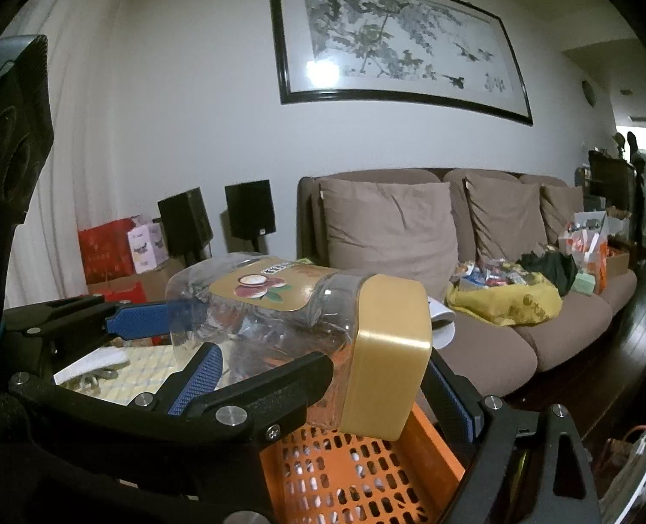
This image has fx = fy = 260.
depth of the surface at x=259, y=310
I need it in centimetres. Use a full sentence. The surface at x=259, y=310 is at a depth of 10.5cm.
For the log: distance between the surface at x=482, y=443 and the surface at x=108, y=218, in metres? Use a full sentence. As the crow flies, the surface at x=482, y=443 to the surface at x=108, y=218 is 1.373m.
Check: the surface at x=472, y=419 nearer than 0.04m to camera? no
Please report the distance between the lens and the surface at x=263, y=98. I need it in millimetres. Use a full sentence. Looking through the camera, the surface at x=263, y=98 is about 1042mm away.
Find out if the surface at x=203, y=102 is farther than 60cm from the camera yes
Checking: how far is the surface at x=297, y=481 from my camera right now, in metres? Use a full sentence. The surface at x=297, y=481 has a depth from the camera of 0.270m.
